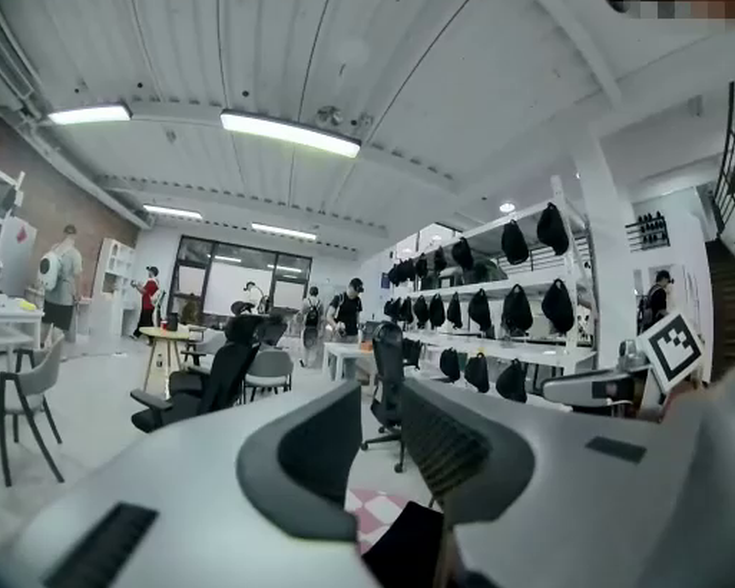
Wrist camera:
Depth check: is pixel 490,118 in front of pixel 396,220 from the camera's point of view? Yes or no? Yes.
How far away does pixel 469,379 sit from the point where this was shot? 4.2 feet.
Can you tell how far pixel 191,248 is from the camera? 12.5 feet.
